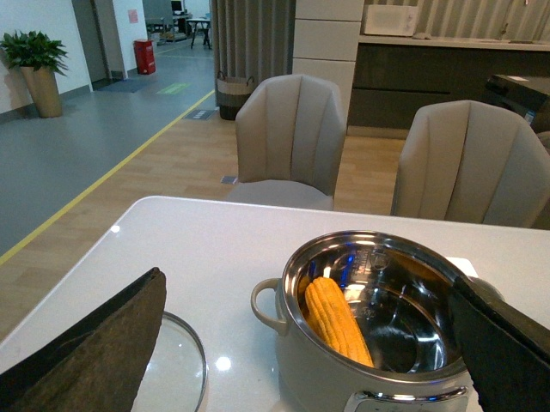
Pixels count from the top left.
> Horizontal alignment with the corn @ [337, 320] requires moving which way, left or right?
right
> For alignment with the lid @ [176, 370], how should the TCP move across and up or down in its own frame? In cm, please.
13.8 cm left; 33.7 cm down
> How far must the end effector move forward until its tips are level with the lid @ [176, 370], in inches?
8.2 in
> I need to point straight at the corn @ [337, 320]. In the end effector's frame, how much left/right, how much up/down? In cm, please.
6.4 cm right; 23.9 cm down
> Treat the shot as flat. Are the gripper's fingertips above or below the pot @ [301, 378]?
above
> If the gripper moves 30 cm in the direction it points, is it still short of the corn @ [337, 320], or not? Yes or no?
no
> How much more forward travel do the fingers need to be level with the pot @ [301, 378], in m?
0.155 m
